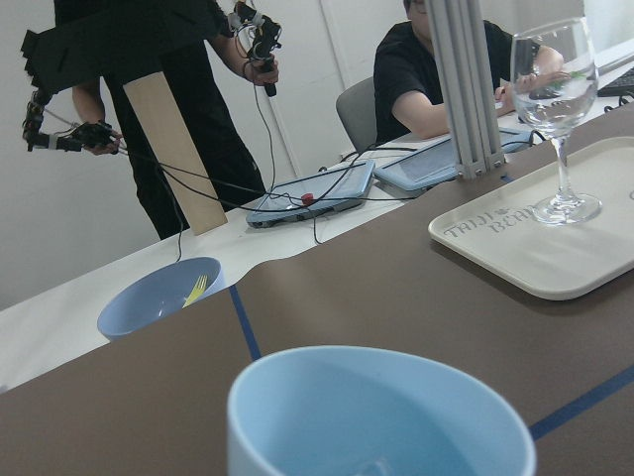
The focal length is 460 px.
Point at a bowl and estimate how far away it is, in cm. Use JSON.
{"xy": [289, 431], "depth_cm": 17.8}
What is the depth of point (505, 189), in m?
0.584
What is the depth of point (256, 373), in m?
0.172
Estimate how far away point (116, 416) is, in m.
0.451
